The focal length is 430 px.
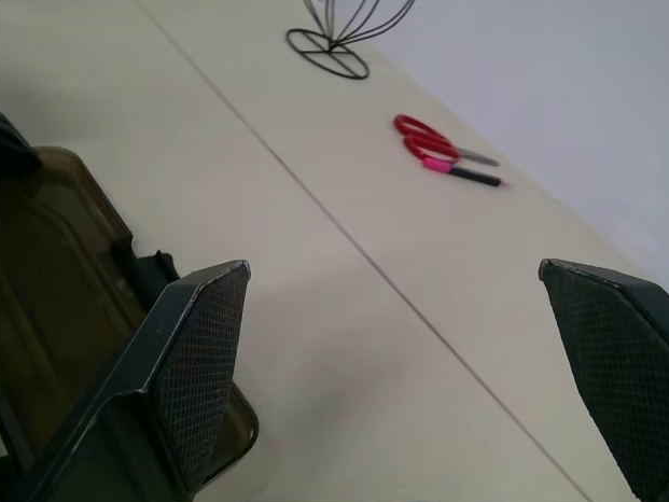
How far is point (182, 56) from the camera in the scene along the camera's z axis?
1.387 ft

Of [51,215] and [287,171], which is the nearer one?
[51,215]

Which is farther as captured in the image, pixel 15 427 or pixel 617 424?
pixel 15 427

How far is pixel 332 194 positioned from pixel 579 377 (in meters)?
0.29

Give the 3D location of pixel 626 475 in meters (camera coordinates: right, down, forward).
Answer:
(0.049, 0.038, 0.072)

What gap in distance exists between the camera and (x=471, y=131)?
0.65 meters

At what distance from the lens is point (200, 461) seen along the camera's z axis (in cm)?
7.2

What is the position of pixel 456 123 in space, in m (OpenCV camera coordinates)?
(0.184, -0.193, 0.641)

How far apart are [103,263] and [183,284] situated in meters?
0.16

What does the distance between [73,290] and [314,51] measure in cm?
50.8

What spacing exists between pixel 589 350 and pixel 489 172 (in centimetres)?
52.5

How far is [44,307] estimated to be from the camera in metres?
0.19

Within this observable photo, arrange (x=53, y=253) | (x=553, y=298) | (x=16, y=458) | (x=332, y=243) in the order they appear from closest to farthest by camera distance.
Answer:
(x=553, y=298)
(x=16, y=458)
(x=53, y=253)
(x=332, y=243)

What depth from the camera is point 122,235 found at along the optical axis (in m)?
0.23

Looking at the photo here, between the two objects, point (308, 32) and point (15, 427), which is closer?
point (15, 427)

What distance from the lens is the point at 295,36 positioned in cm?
61.5

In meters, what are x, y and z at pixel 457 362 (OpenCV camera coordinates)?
(0.079, 0.072, 0.276)

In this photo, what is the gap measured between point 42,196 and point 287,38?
461mm

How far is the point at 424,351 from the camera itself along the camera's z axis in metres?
0.27

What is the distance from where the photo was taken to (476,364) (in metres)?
0.28

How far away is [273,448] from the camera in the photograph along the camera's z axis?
183 mm

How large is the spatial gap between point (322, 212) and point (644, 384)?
0.910ft

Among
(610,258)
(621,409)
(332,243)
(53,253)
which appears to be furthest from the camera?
(610,258)
